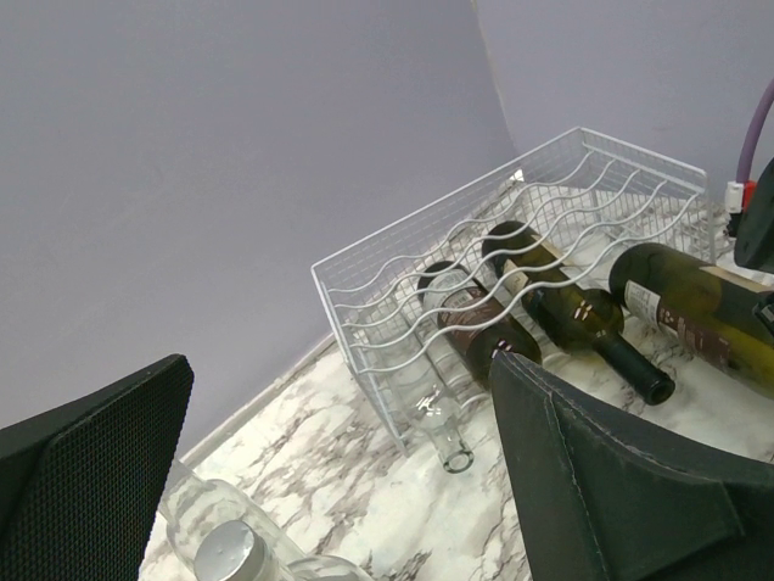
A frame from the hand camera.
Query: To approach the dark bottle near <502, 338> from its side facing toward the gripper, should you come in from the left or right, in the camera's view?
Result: left
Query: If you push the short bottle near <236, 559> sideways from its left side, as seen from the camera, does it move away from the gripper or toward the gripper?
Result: toward the gripper
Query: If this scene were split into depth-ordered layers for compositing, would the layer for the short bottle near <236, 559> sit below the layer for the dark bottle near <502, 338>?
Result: no
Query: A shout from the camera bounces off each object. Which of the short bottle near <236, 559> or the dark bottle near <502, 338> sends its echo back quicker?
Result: the short bottle
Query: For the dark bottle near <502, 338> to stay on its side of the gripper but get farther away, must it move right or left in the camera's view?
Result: right
